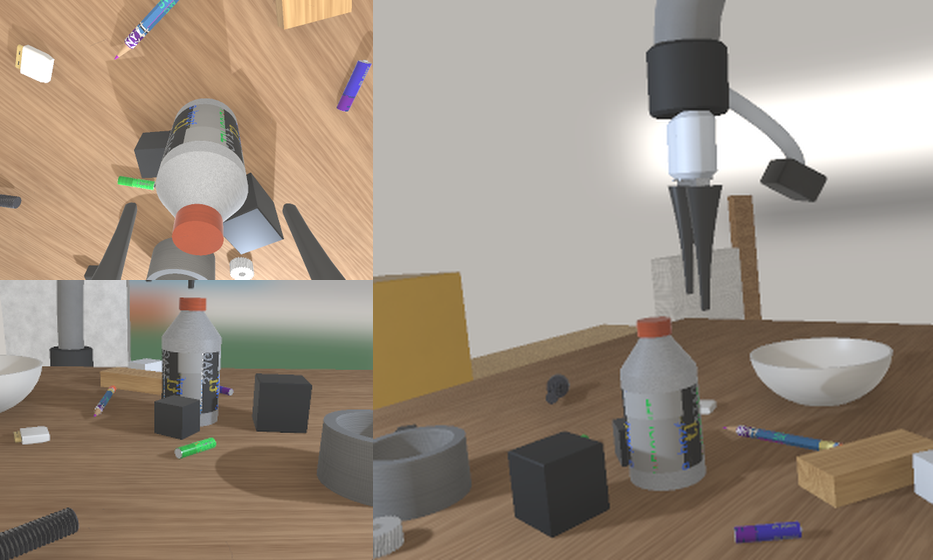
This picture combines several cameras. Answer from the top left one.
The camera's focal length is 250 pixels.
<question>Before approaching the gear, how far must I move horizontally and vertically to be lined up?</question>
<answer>6.6 centimeters to the right / 24.7 centimeters down</answer>
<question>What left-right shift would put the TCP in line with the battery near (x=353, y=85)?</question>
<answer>13.3 centimeters to the right</answer>
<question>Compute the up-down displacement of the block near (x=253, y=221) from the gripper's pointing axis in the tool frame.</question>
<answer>10.9 centimeters down</answer>
